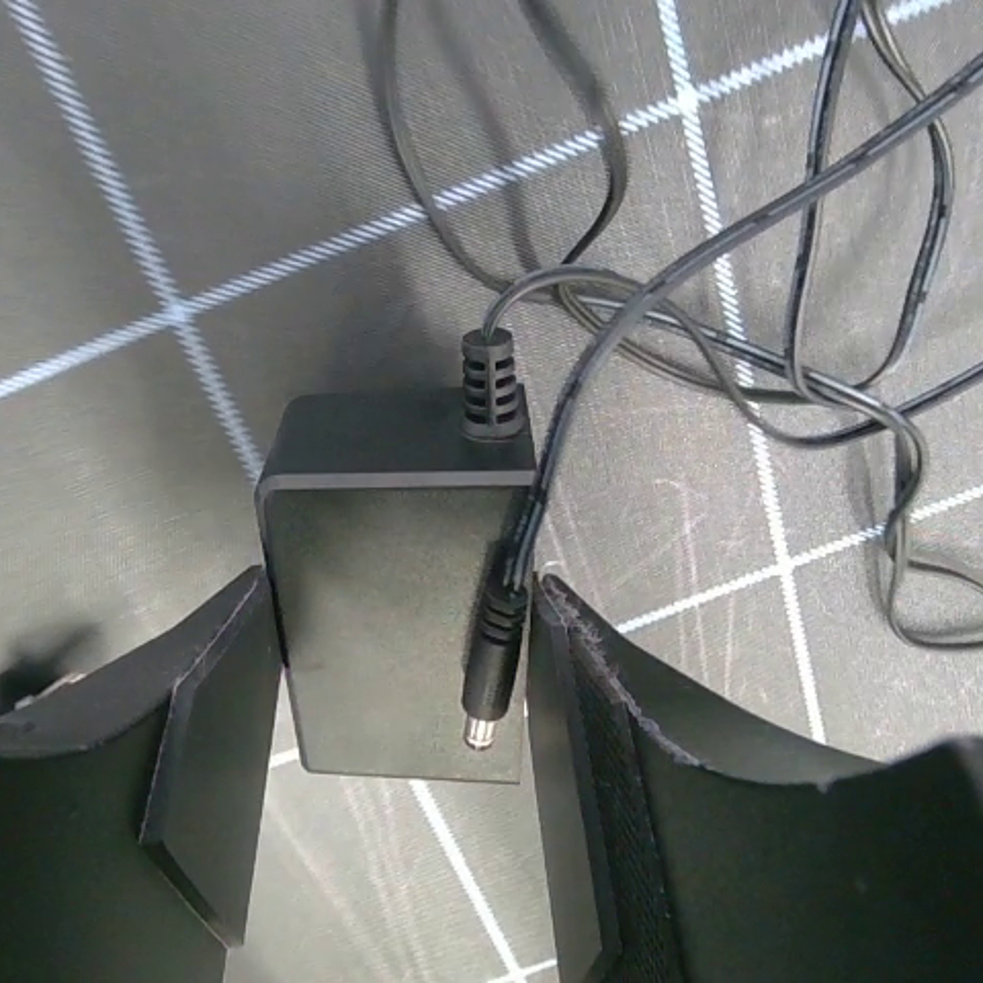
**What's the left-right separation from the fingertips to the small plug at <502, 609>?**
Around 0.017m to the right.

